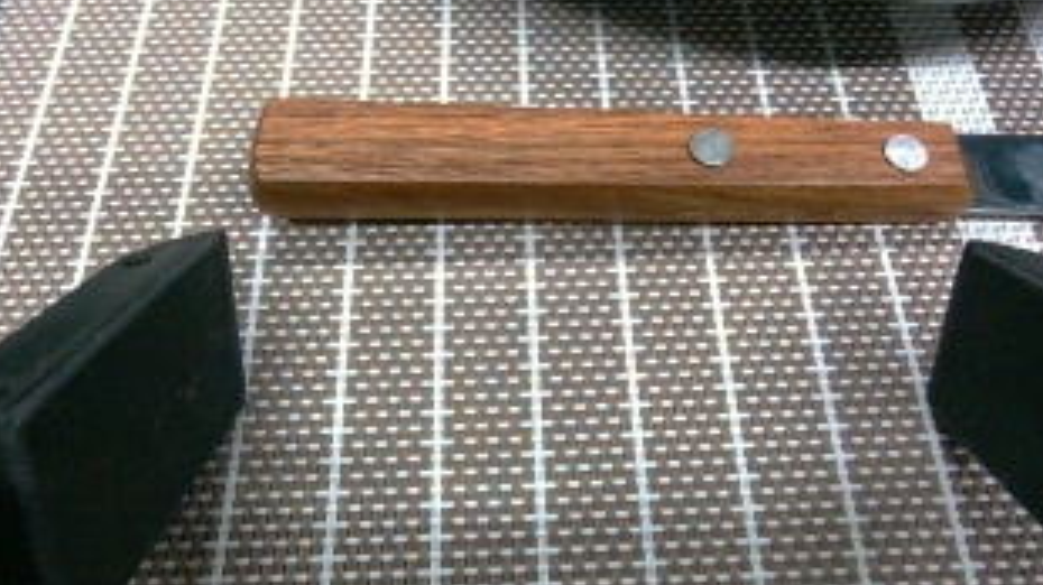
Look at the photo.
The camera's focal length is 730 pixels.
What gripper opening do I need for the wooden handle at pixel (351, 159)? Tell me briefly.
Answer:
Approximately 1.5 cm.
So how long's the wooden handle at pixel (351, 159)? Tell me briefly.
Answer:
Around 9.5 cm long.
What's the camera depth reading for the wooden handle at pixel (351, 159)? Tell me briefly.
Answer:
Somewhere near 9.6 cm.
